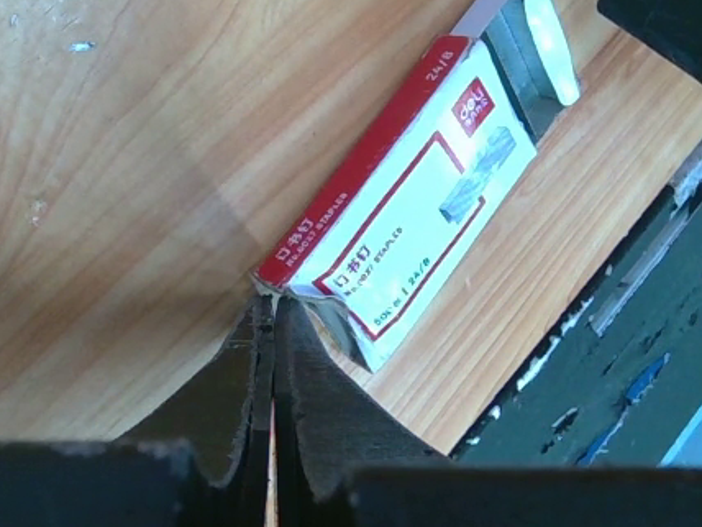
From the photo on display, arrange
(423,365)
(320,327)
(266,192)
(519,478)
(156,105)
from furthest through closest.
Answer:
(423,365)
(320,327)
(266,192)
(156,105)
(519,478)

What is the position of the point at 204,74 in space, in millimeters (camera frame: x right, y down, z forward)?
(-27, -34, 125)

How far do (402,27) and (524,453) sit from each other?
0.504 feet

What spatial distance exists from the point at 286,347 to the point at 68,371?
0.045 metres

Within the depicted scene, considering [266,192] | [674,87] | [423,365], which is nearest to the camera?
[266,192]

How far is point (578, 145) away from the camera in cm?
20.9

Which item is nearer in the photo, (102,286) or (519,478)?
(519,478)

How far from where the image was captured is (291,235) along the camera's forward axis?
149mm

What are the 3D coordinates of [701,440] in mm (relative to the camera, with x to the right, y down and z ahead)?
(155, 79, 336)

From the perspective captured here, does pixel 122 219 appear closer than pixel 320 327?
Yes

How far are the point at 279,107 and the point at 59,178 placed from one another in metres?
0.045

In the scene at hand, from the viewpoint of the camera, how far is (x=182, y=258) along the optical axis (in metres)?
0.136

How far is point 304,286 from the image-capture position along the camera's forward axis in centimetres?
14.6

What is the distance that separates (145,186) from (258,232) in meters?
0.028

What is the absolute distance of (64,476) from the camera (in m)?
0.032

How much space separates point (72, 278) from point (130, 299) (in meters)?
0.013

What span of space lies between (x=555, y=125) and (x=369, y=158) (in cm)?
7.4

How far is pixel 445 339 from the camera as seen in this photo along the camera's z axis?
0.654ft

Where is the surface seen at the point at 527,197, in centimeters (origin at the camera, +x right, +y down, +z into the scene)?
(4.8, -1.8, 20.2)

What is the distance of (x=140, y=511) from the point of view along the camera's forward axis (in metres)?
0.032

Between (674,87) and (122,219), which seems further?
(674,87)

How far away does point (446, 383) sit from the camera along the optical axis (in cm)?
20.6

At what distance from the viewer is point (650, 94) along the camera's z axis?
22.5 cm
